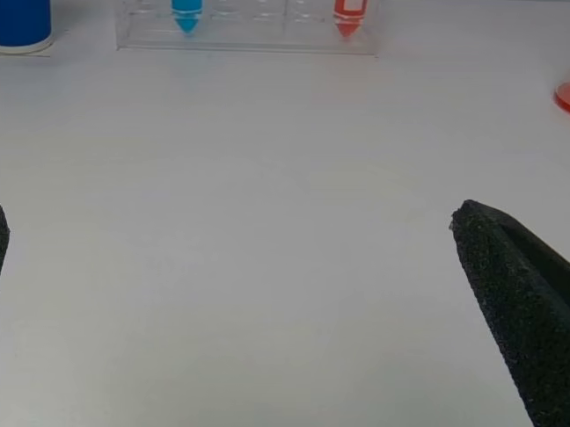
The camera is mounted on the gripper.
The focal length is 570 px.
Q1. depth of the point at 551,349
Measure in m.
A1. ~0.096 meters.

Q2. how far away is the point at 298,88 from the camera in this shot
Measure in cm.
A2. ~47.8 centimeters.

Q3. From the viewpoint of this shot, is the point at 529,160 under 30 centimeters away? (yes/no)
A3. No.

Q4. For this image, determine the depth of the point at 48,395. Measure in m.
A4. ~0.231 meters.

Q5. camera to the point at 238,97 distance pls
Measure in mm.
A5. ~458 millimeters.

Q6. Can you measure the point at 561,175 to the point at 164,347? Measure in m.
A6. ~0.297 meters.

